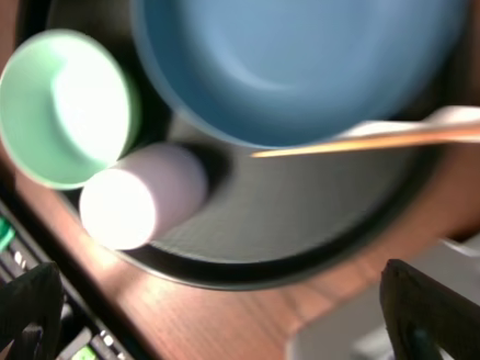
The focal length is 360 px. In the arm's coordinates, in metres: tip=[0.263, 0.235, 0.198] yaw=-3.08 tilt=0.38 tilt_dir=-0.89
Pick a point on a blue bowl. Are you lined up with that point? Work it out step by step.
Blue bowl: pixel (303, 42)
Where the gripper would land: (279, 175)
Error right in the image ≈ 0.015 m
Error up in the image ≈ 0.103 m
Image right, in the arm's axes = (cos(yaw), sin(yaw)) = (cos(-3.08), sin(-3.08)) = (-0.998, -0.062)
Image up, in the arm's axes = (-sin(yaw), cos(yaw)) = (0.062, -0.998)
Move = error right × image right + error up × image up = 0.015 × (-0.998, -0.062) + 0.103 × (0.062, -0.998) = (-0.009, -0.104) m
Goal = tip + move = (0.263, 0.235) + (-0.009, -0.104) = (0.254, 0.131) m
Distance to move = √((-0.009)² + (-0.104)²) = 0.104 m
Lined up (within 0.02 m)? 0.104 ≥ 0.02, so no
